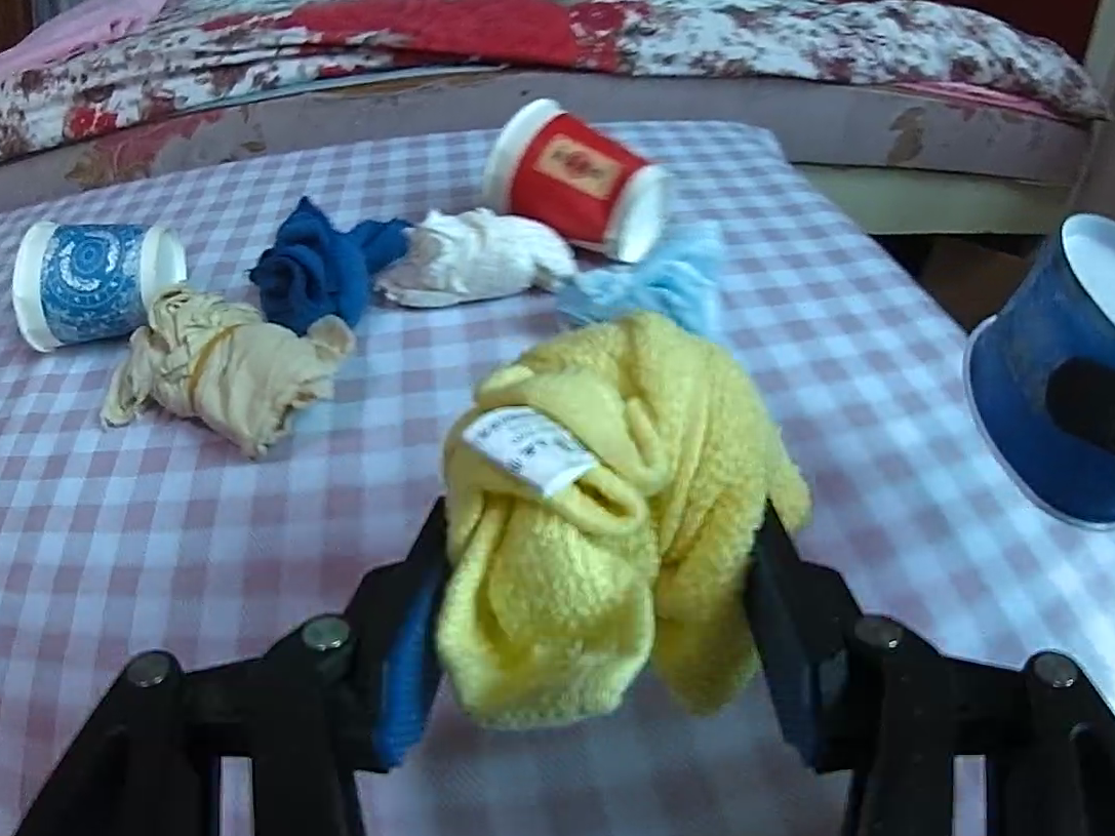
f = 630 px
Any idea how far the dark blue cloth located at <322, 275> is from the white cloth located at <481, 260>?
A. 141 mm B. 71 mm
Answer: B. 71 mm
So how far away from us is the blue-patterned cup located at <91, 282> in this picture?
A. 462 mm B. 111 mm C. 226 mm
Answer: C. 226 mm
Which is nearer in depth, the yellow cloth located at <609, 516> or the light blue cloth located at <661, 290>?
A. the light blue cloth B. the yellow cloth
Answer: B. the yellow cloth
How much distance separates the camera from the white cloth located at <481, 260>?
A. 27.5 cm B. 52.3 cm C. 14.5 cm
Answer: A. 27.5 cm
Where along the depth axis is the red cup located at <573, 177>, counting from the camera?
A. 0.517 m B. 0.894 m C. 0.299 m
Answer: C. 0.299 m
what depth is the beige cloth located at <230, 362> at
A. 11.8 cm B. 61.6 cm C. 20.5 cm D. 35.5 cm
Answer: C. 20.5 cm
